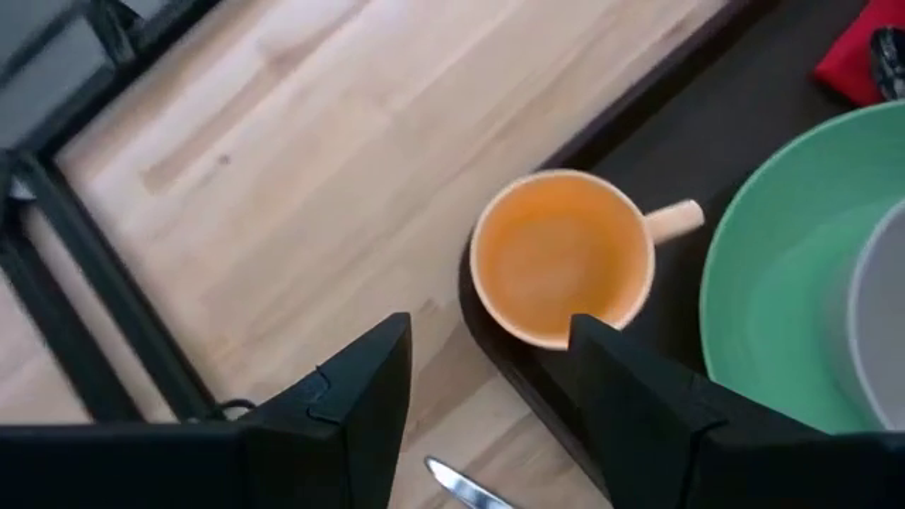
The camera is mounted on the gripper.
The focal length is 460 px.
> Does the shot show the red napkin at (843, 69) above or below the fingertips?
above
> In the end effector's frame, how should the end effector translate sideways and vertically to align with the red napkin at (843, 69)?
9 in to the right / 3 in up
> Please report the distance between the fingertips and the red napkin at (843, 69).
~13 in
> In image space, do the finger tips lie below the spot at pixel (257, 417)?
no
